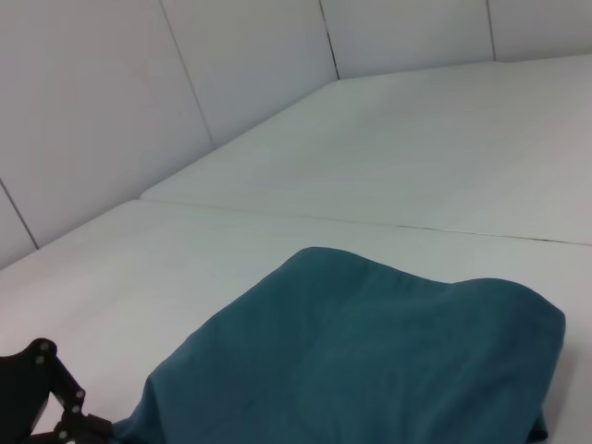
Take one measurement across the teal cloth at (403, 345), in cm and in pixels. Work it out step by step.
True size ≈ 26.6 cm
Edge pixels: (181, 345), (561, 345)
Apparent size = 561 - 181 = 380 px
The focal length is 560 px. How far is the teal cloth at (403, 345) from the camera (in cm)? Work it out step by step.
Depth = focal length × true size / apparent size = 560 × 26.6 / 380 = 39.2 cm
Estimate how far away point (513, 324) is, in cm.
33.9
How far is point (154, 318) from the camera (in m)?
0.578
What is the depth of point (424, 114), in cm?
91.0
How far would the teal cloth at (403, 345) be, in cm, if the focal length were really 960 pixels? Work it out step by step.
Depth = focal length × true size / apparent size = 960 × 26.6 / 380 = 67.2 cm
